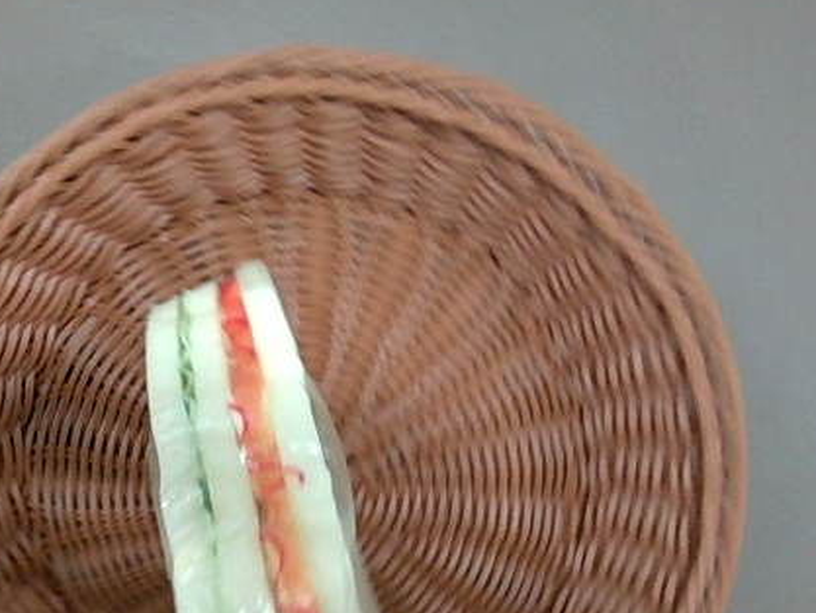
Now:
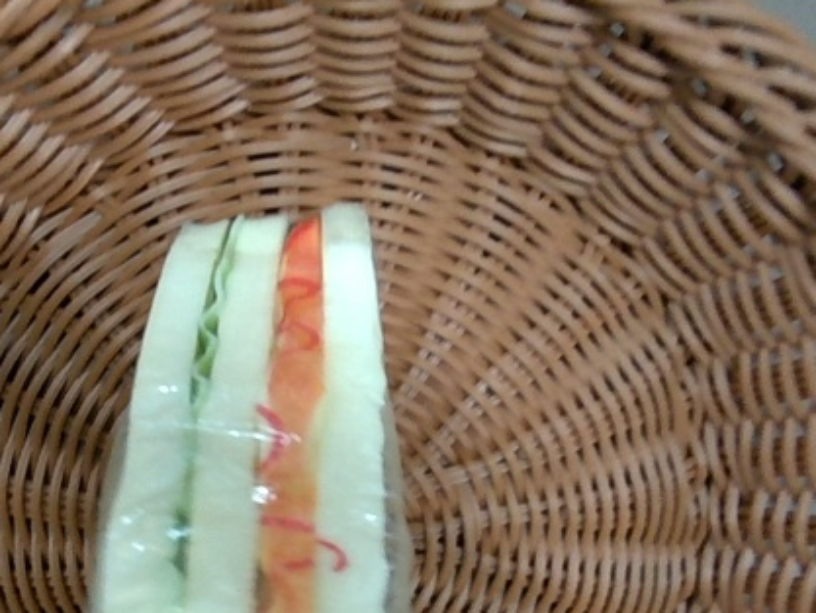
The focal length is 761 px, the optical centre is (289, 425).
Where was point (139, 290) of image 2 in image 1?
[135, 358]
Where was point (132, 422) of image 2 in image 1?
[155, 438]
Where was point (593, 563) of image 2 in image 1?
[502, 448]
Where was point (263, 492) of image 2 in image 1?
[245, 454]
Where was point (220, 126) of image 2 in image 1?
[156, 234]
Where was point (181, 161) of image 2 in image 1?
[137, 265]
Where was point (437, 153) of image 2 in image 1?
[304, 207]
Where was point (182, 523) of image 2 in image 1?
[202, 484]
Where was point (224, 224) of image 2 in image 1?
[176, 298]
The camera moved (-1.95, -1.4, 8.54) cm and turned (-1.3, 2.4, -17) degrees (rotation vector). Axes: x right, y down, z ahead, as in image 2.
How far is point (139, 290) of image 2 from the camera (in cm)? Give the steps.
Match in image 1: (135, 358)
Lens distortion: small
Without the rotation = (135, 358) rotated by (1.3, -2.4, 17) degrees = (131, 293)
Disparity in x = 131 - 139 = -8 px, too small to triangulate
Depth ≈ 20.0 cm
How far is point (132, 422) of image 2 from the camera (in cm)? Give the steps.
Match in image 1: (155, 438)
Lens distortion: small
Without the rotation = (155, 438) rotated by (1.3, -2.4, 17) degrees = (127, 376)
Disparity in y = 376 - 422 = -46 px
Pixels from centre = 376 - 425 = -49 px
Depth = (focal length * move down - pixels from centre * move ahead) / disparity = (761 * (-1.4) - (-49) * 8.54) / (-46) = (-1065.4 - (-418.46)) / (-46) = -646.94 / (-46) = 14.1 cm
